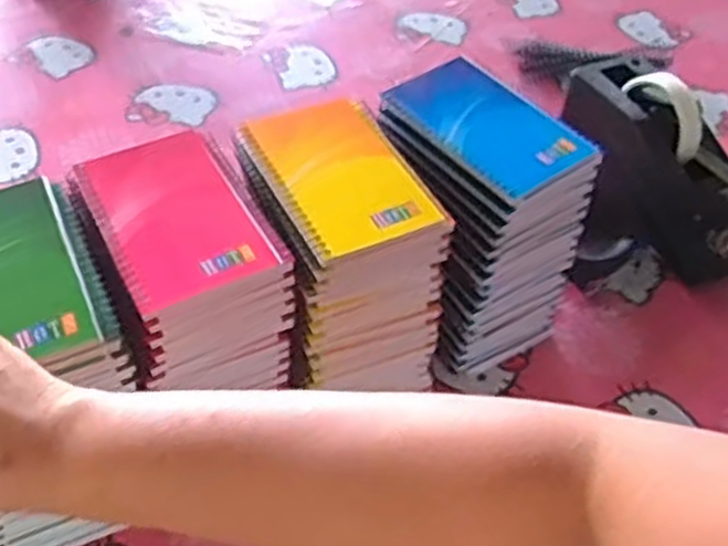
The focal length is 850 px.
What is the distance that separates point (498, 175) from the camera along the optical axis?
0.539 m

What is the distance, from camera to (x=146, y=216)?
49.3cm

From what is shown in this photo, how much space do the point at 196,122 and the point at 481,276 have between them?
1.230ft

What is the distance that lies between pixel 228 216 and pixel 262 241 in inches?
1.12

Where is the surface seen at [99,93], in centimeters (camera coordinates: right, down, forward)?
(-26.8, -18.3, 83.7)

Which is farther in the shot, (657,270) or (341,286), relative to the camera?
(657,270)

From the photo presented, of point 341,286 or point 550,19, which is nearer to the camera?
point 341,286

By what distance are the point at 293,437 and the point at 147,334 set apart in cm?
15.2

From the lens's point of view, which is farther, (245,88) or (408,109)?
(245,88)

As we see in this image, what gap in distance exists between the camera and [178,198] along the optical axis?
503mm

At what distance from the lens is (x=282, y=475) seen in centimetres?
33.8

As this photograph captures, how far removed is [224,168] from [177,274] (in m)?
0.092

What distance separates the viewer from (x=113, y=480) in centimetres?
34.9

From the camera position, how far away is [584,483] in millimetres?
307

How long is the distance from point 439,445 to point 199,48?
684 millimetres

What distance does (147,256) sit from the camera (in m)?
0.474

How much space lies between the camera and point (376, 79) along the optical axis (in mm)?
884

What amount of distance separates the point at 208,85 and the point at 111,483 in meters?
0.586

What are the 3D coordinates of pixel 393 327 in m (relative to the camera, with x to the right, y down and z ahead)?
(0.018, 0.033, 0.559)

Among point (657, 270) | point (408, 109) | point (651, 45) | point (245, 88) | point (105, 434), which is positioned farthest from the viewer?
point (651, 45)

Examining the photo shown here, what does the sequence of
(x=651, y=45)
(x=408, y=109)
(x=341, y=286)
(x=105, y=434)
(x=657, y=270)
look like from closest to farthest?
(x=105, y=434) < (x=341, y=286) < (x=408, y=109) < (x=657, y=270) < (x=651, y=45)

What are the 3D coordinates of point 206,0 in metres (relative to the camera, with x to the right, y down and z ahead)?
(-0.186, -0.320, 0.961)

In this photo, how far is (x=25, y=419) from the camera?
35.0cm
